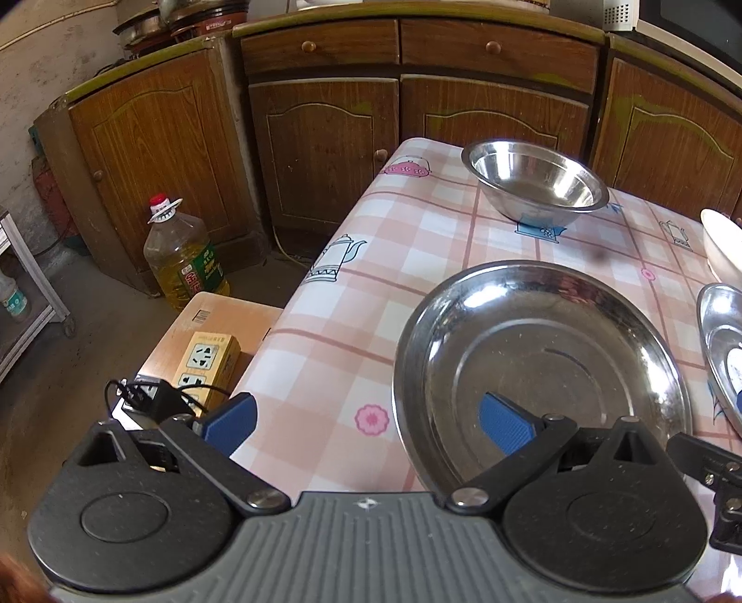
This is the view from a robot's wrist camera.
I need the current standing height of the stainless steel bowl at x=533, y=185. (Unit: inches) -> Roughly 1.8 inches
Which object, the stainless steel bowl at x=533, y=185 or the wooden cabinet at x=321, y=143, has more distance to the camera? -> The wooden cabinet
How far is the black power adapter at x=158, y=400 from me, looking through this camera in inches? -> Roughly 9.6 inches
